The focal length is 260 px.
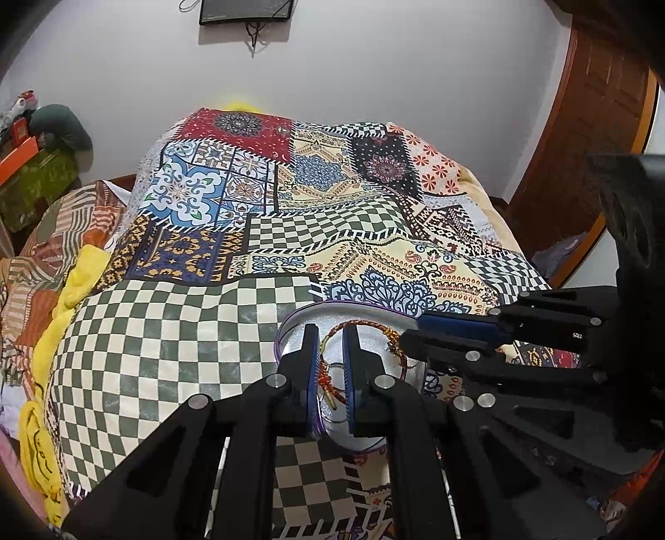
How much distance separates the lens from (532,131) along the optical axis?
4.378 feet

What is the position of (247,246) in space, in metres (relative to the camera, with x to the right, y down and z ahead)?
(-0.093, -0.023, 0.267)

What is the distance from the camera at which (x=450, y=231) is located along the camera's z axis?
346 millimetres

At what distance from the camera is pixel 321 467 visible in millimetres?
125

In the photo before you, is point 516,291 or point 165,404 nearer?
point 165,404

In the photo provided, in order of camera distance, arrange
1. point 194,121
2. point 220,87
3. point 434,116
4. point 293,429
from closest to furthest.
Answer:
point 293,429
point 194,121
point 220,87
point 434,116

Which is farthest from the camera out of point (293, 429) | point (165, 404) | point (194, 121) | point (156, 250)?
point (194, 121)

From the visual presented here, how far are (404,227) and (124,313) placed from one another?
12.11 inches

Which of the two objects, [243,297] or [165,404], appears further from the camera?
[243,297]

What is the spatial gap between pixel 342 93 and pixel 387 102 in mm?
258

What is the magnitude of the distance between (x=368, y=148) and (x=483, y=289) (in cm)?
47.2

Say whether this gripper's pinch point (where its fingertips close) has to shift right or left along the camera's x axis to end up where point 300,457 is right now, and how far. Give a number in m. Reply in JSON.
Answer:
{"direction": "left", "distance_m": 0.021}

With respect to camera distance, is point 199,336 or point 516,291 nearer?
point 199,336

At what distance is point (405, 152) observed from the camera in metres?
0.567

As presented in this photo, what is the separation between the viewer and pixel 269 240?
0.287 meters

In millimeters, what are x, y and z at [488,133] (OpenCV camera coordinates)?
(1071, -929, 1350)

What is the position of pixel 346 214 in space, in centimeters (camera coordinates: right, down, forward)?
(1.7, -6.9, 32.4)

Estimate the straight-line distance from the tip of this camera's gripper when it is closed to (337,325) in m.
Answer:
0.037

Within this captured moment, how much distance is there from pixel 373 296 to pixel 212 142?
38.4 cm

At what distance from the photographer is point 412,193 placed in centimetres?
50.9

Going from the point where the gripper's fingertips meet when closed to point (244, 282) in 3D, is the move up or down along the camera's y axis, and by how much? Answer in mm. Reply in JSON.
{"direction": "up", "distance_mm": 23}

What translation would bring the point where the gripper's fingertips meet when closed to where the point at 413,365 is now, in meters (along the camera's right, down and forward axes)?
(0.053, 0.029, 0.022)

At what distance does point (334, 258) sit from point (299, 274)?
0.039 meters

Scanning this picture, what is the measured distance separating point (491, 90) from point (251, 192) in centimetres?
168.3

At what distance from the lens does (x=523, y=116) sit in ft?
4.065

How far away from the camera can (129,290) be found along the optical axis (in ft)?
0.527

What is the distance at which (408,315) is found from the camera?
0.550 ft
